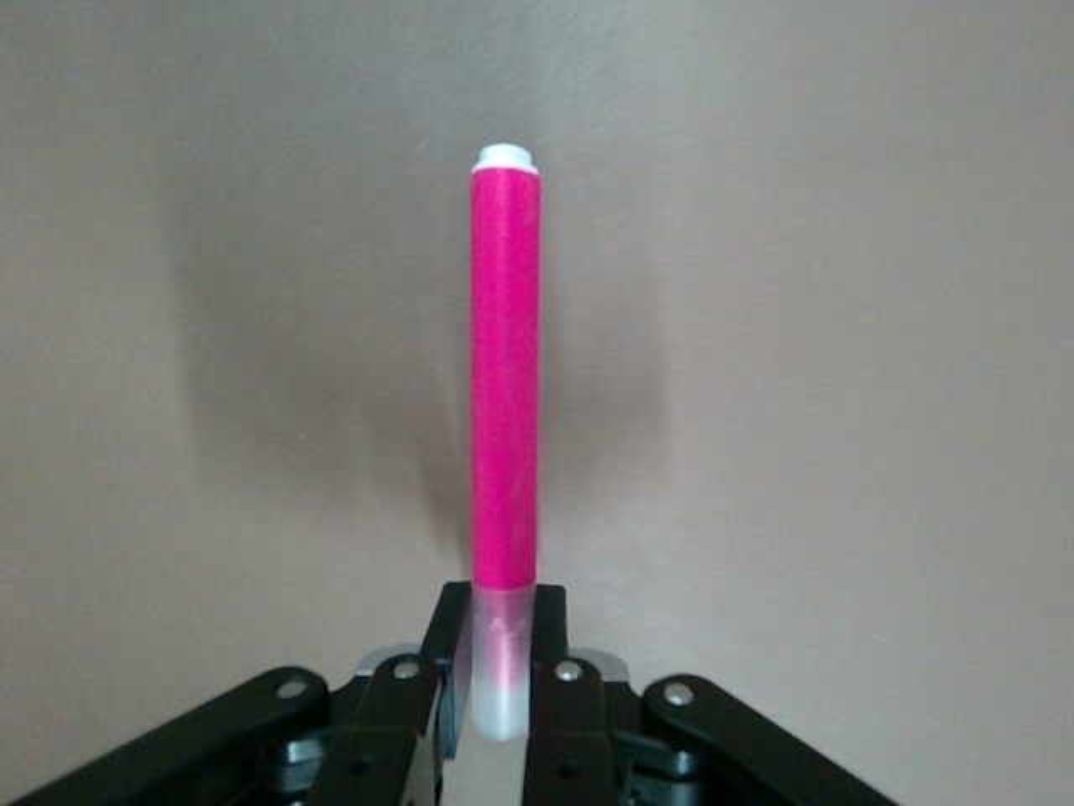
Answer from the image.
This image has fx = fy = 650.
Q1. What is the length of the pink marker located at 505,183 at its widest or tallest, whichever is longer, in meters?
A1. approx. 0.134 meters

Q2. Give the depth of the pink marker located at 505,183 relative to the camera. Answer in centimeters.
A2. approx. 13.1 centimeters

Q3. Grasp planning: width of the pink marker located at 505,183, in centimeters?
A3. approx. 1.4 centimeters

